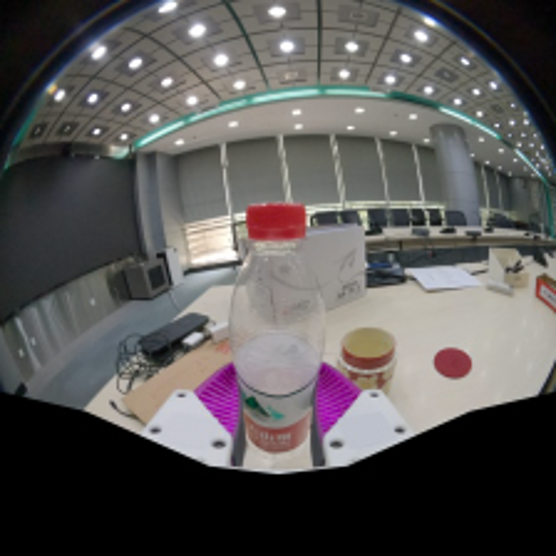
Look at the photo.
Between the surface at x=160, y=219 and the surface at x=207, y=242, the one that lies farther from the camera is the surface at x=207, y=242.
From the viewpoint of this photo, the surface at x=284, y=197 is 503 centimetres away.
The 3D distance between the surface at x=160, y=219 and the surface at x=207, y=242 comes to 139 centimetres.
